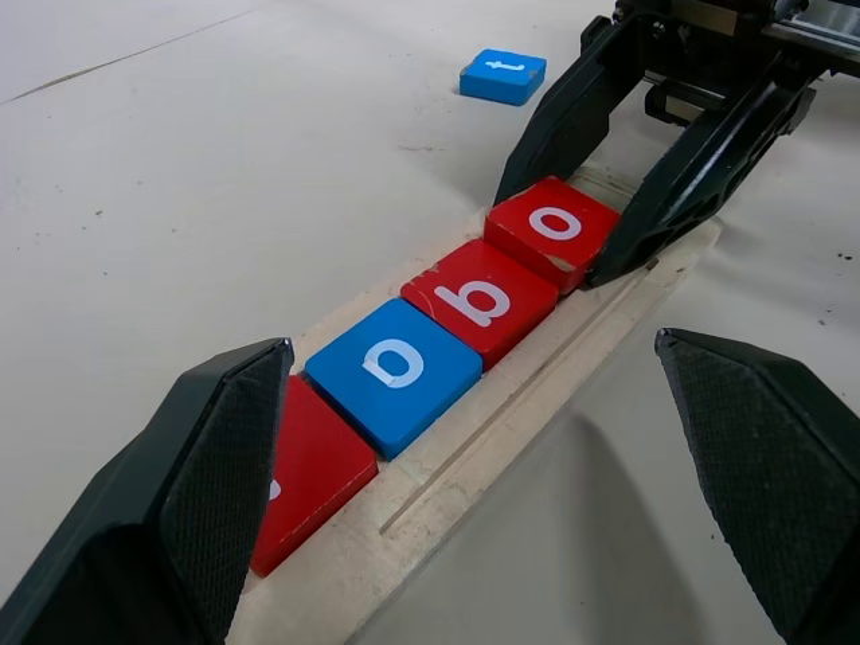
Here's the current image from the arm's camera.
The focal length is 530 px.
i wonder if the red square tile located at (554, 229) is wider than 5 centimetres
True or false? False
